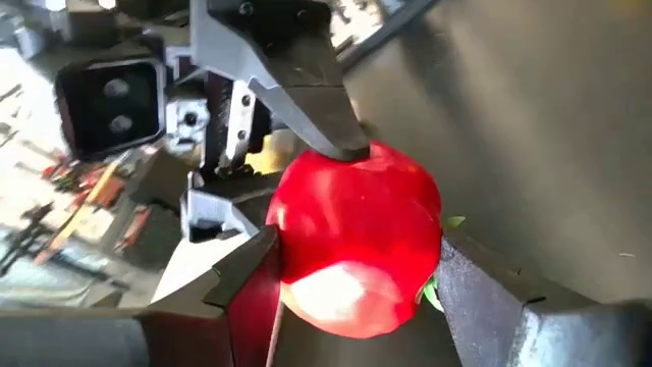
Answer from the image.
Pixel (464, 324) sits 0.081 m from the camera.
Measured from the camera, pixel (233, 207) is 0.171 m away.
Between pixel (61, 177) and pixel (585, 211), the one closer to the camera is pixel (585, 211).
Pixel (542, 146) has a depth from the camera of 0.249 m.
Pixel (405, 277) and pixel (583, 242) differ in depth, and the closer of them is pixel (405, 277).
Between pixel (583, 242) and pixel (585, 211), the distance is 0.021 m.
